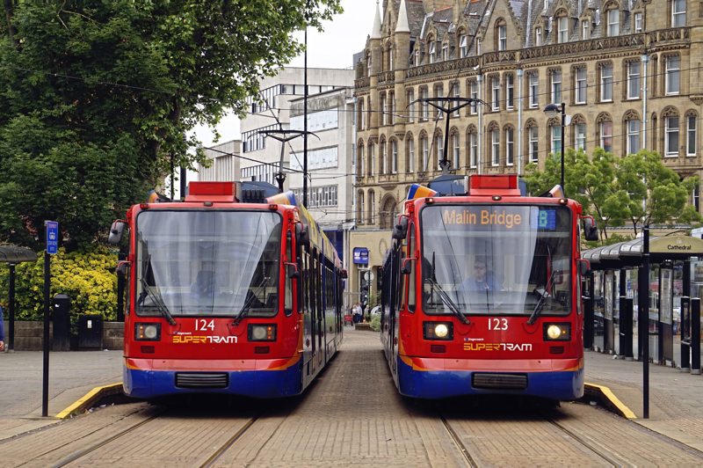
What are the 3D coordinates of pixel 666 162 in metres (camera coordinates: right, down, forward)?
(16.96, -3.86, 70.31)

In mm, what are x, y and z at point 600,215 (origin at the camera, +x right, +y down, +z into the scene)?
(10754, -778, 56375)

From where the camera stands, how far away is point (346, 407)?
18.2m

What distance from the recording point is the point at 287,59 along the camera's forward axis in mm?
38531

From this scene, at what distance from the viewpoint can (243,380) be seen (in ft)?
53.3

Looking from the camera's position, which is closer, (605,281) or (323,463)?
(323,463)

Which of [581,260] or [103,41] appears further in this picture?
[103,41]

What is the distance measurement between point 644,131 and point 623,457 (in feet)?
200

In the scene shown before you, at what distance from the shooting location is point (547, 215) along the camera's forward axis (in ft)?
54.1

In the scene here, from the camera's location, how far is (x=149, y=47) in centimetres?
3244

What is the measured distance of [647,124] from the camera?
71.3m

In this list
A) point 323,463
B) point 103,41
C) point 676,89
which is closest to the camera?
point 323,463

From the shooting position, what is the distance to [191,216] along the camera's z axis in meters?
16.9

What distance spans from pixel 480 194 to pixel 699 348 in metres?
8.91

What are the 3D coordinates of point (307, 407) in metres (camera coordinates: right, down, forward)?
(-0.62, 2.43, 18.31)

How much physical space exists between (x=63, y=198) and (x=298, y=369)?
1569 cm

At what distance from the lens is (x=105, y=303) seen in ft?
105

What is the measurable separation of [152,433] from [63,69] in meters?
19.4

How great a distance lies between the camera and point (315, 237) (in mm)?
23531

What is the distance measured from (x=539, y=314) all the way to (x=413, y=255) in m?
1.77

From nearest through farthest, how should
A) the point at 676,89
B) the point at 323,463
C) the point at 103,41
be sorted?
the point at 323,463 → the point at 103,41 → the point at 676,89

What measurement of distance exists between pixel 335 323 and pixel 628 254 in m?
8.49

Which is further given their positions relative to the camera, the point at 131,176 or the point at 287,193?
the point at 131,176
